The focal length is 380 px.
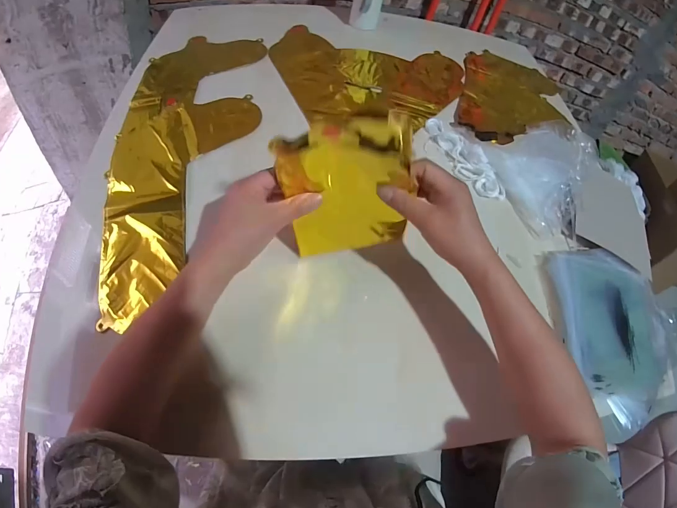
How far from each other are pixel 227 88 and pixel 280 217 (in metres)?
0.382

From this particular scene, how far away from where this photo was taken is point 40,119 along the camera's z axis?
92.3cm

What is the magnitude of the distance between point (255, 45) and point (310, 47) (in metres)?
0.114

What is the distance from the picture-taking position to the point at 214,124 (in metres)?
0.557

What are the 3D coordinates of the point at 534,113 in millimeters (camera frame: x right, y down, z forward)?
(424, -316, 714)

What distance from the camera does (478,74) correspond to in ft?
2.478

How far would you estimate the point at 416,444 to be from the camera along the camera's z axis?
1.238ft

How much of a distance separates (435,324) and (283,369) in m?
0.660

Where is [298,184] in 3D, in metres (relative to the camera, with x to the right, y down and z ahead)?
(-0.040, -0.068, 0.372)

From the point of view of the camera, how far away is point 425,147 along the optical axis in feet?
1.985

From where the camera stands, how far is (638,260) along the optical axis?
0.535 m

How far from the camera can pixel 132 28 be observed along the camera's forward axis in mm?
770

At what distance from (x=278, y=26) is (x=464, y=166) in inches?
20.74

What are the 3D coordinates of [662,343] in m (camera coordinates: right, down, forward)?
(0.552, 0.138, 0.458)

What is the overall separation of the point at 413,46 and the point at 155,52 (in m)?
0.571

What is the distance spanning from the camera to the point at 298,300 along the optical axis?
1.442ft

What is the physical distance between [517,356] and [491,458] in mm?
802

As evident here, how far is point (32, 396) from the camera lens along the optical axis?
0.349m
